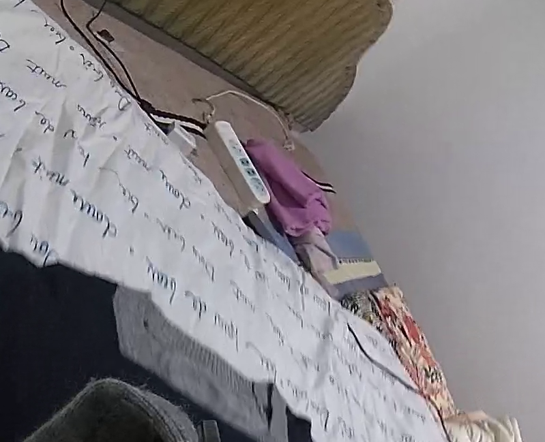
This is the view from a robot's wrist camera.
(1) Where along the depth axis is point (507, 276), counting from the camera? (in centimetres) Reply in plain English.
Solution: The distance between the lens and point (507, 276) is 193.0 centimetres.
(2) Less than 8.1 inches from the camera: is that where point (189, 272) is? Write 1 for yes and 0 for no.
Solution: 0
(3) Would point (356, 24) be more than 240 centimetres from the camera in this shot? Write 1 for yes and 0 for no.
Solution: 0
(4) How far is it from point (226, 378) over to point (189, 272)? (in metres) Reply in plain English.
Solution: Measured point to point, point (226, 378) and point (189, 272) are 0.100 metres apart.
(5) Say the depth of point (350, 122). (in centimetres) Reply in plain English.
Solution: Relative to the camera, point (350, 122) sits at a depth of 214.1 centimetres.
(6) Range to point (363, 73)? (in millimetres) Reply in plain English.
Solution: Point (363, 73) lies at roughly 2084 millimetres from the camera.
